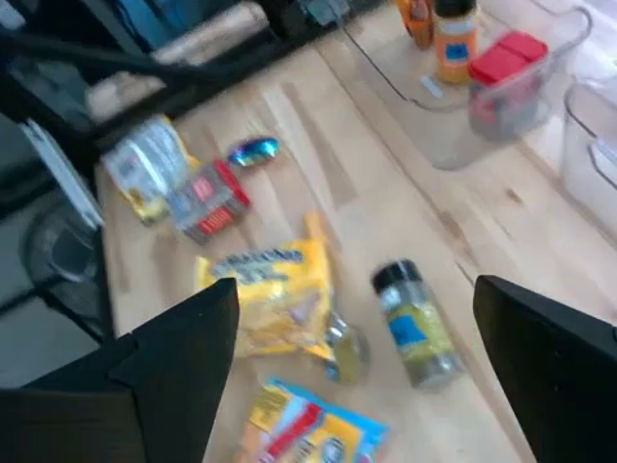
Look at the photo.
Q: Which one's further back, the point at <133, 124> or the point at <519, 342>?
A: The point at <133, 124>
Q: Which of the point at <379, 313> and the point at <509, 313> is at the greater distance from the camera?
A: The point at <379, 313>
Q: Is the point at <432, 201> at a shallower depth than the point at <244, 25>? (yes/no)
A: Yes
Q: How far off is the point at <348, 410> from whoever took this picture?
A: 0.364 m
